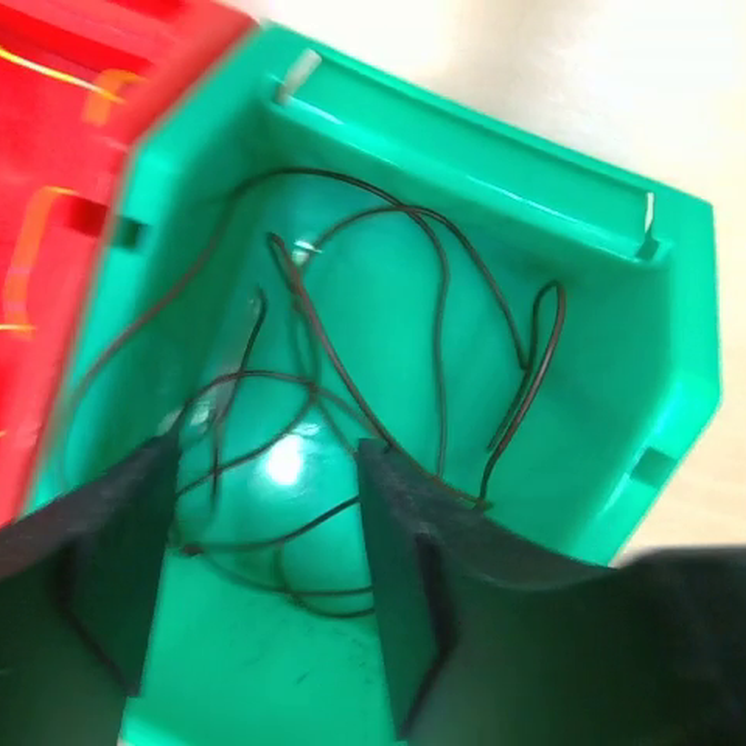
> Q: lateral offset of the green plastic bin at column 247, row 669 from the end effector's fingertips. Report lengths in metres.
Left: 0.007 m
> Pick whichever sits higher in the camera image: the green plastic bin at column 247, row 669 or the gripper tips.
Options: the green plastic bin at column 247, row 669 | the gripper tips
the gripper tips
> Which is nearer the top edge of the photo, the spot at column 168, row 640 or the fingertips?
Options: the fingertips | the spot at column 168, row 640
the fingertips
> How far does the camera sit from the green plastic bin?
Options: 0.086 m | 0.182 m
0.182 m
